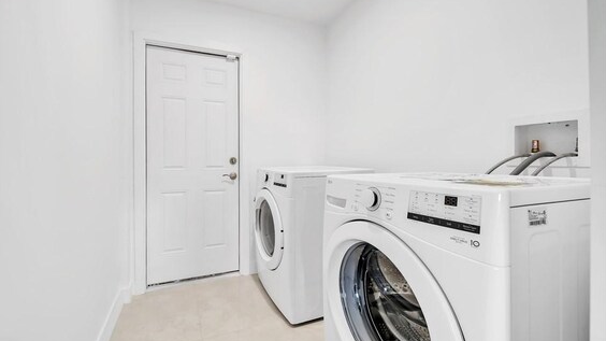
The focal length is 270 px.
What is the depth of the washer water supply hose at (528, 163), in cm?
114.4
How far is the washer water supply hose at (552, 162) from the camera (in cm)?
108.9
